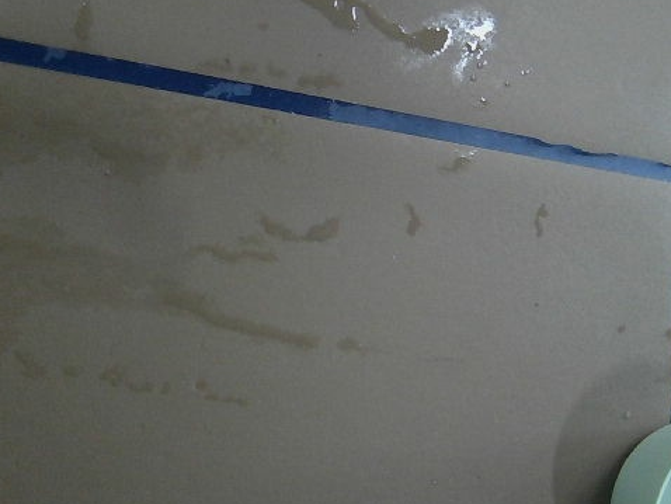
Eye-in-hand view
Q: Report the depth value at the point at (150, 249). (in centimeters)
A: 28.8
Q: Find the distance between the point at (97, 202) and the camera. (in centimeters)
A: 28.4
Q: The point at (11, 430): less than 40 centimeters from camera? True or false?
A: true
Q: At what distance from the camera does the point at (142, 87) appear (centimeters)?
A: 29.1
